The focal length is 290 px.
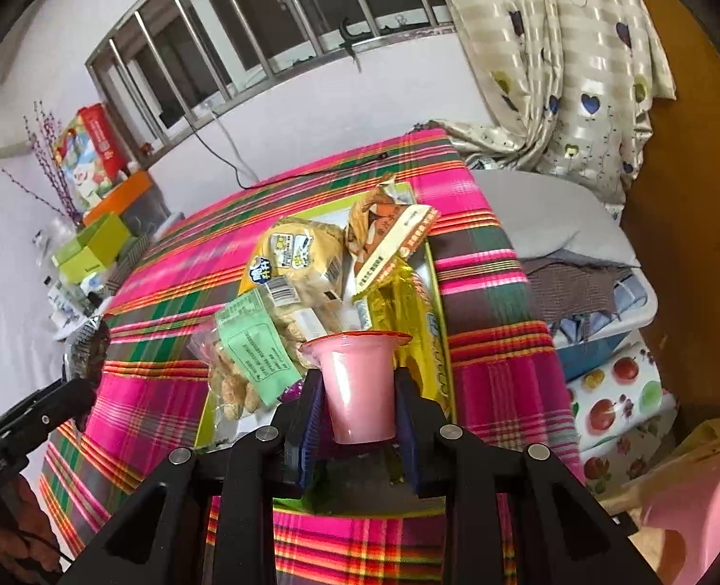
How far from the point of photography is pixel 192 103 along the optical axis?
2.072ft

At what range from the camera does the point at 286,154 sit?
2.369ft

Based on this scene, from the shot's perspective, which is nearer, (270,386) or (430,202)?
(270,386)

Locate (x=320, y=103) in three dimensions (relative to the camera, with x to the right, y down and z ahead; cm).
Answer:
(-9.6, -47.3, 61.7)

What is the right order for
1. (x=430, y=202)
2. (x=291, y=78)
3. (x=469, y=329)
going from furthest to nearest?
(x=291, y=78)
(x=430, y=202)
(x=469, y=329)

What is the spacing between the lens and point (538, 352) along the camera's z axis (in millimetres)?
152

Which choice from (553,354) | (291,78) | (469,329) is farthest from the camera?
(291,78)

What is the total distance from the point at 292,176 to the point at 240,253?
24.6cm

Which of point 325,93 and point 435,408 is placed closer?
point 435,408

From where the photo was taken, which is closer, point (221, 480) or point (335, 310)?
point (221, 480)

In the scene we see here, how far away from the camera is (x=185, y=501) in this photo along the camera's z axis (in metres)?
0.05

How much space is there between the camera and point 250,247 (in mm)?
381

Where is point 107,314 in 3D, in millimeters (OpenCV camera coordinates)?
(-568, 44, 476)

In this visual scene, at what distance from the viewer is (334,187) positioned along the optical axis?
0.43m

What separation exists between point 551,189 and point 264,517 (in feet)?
2.36

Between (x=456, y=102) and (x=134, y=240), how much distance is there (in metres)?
0.96

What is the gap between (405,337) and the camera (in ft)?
0.38

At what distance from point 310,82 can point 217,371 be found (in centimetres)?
70.2

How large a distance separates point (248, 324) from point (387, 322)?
0.269 ft

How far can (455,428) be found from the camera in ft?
0.26

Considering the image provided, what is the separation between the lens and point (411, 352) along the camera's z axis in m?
0.14

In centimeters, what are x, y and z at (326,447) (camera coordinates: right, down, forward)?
(-1.5, 6.8, 11.6)

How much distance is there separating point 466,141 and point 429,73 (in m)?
0.19
